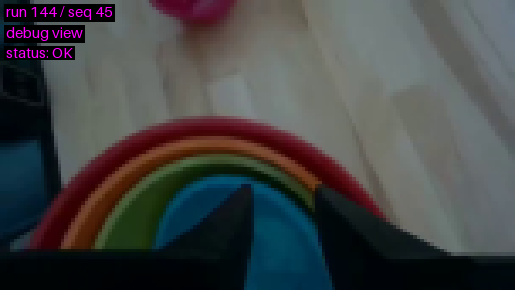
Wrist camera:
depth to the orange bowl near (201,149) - 18.0 cm
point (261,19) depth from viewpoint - 30.3 cm
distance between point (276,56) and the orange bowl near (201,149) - 16.3 cm
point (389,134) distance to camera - 26.1 cm
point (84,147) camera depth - 30.8 cm
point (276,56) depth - 29.2 cm
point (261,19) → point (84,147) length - 26.0 cm
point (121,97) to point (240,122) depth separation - 12.9 cm
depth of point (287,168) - 16.9 cm
